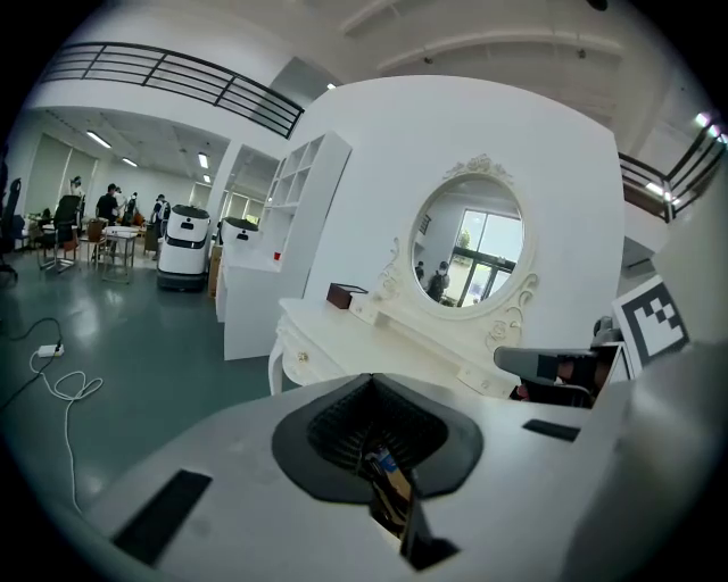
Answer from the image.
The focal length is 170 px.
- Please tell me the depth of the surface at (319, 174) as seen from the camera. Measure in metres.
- 1.10 metres
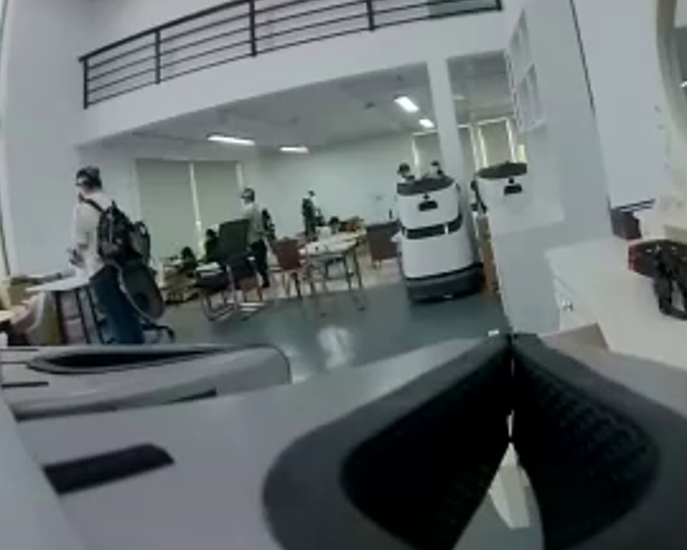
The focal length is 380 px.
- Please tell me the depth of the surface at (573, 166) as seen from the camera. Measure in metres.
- 1.50 metres
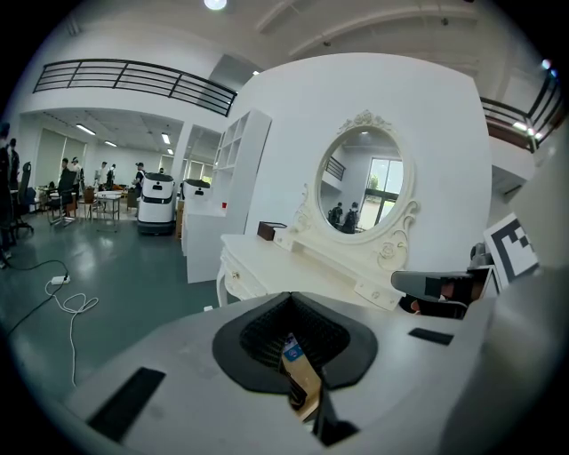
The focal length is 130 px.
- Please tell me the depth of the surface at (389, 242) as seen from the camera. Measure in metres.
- 0.48 metres
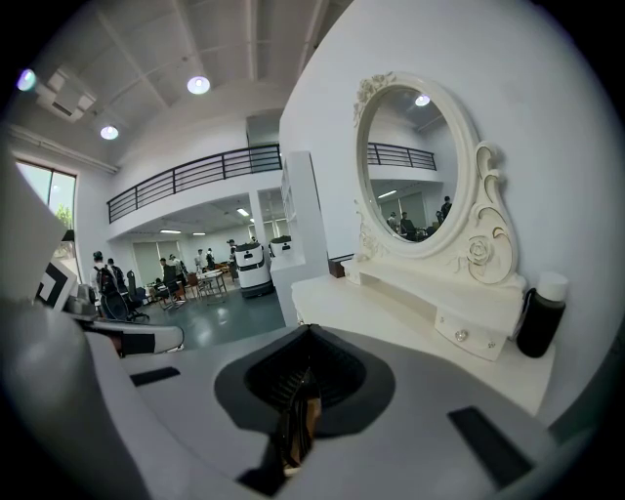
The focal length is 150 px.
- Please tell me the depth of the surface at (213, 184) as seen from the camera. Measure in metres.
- 3.09 metres
